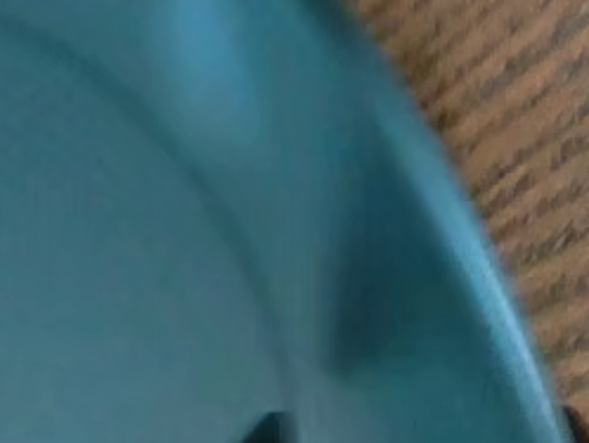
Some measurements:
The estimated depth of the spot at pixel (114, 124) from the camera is 0.10 m.
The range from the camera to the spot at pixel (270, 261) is 0.10 m.
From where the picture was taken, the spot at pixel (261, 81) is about 0.09 m away.
